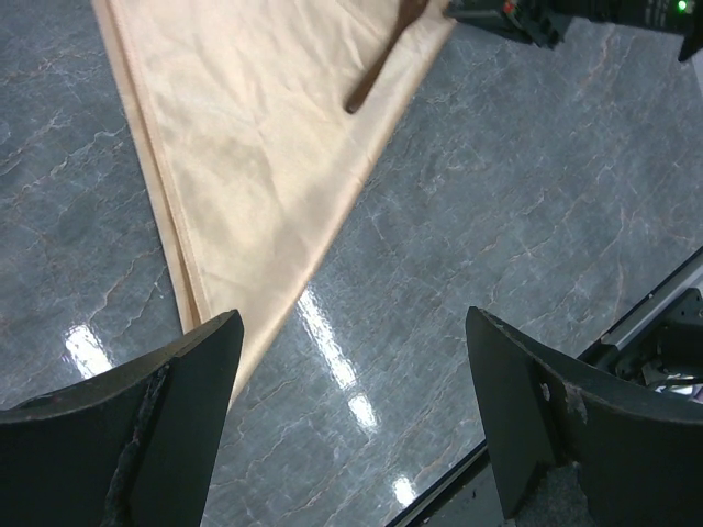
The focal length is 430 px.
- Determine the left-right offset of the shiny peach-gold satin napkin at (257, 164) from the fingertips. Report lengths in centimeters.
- left 7.4 centimeters
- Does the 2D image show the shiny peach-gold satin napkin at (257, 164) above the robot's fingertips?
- yes
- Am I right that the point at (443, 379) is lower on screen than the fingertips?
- yes
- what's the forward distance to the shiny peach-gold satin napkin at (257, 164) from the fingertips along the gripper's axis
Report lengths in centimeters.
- approx. 18.8 centimeters
